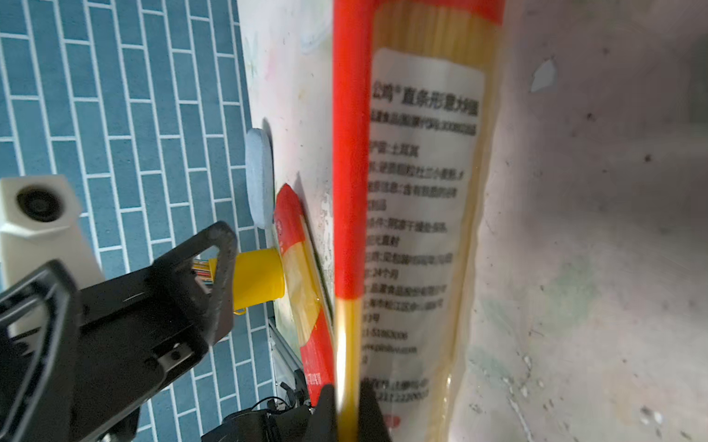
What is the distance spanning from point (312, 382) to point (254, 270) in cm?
22.8

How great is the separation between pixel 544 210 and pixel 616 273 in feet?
0.109

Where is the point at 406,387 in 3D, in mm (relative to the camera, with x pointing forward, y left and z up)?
(89, -14, -43)

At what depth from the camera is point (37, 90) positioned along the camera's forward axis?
0.499 meters

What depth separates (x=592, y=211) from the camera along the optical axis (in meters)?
0.125

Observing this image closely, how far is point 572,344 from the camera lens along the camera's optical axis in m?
0.138

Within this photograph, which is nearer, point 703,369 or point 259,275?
point 703,369

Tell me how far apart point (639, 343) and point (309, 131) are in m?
0.320

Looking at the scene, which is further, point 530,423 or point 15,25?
point 15,25

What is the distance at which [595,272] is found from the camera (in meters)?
0.127

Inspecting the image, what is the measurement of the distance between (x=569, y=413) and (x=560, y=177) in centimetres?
9.8

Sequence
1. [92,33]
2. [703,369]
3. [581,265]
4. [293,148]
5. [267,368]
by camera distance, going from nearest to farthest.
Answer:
[703,369], [581,265], [293,148], [92,33], [267,368]

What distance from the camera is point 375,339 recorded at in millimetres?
84

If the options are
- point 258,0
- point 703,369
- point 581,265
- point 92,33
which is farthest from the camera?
point 92,33

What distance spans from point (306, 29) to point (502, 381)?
340 mm

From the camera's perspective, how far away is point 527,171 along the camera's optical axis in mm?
145

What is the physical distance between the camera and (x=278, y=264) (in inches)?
21.69

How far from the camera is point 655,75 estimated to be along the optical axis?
105 mm

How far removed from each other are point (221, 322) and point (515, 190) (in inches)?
6.66

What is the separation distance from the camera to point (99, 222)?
548 mm

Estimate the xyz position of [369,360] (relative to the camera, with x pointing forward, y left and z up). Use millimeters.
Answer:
(84, -4, -35)

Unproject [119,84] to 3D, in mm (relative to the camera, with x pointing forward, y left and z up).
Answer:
(552, 427, 232)
